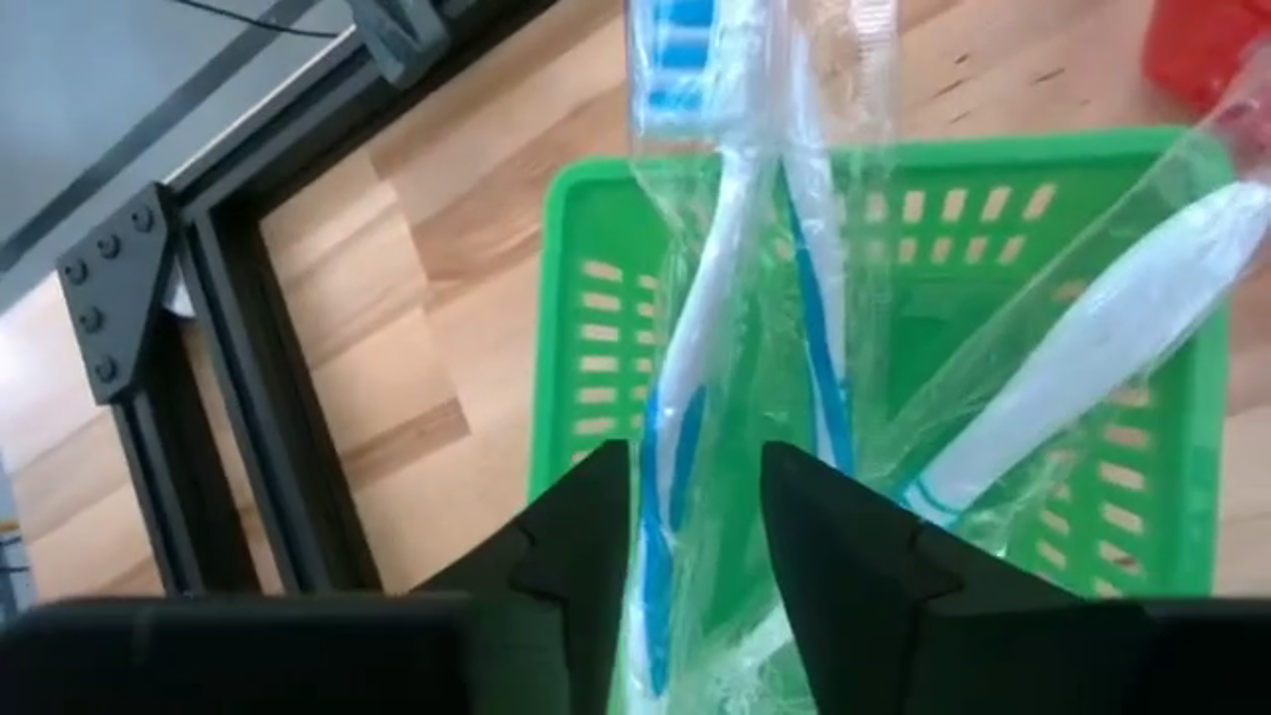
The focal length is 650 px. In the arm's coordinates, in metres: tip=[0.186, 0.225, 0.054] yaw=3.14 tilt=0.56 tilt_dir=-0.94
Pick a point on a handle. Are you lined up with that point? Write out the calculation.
Handle: pixel (684, 429)
Spot straight below the gripper: (700, 475)
Gap right in the image ≈ -0.001 m
Gap up in the image ≈ 0.008 m
Image right, in the arm's axes = (cos(yaw), sin(yaw)) = (cos(3.14), sin(3.14)) = (-1.000, 0.002)
Image up, in the arm's axes = (-sin(yaw), cos(yaw)) = (-0.002, -1.000)
Move = gap right * image right + gap up * image up = -0.001 * (-1.000, 0.002) + 0.008 * (-0.002, -1.000) = (0.001, -0.008) m
Goal = tip + move = (0.186, 0.225) + (0.001, -0.008) = (0.187, 0.217) m
Length of the move = sqrt(0.001^2 + (-0.008)^2) = 0.008 m
Lined up (within 0.02 m)? 0.008 < 0.02, so yes
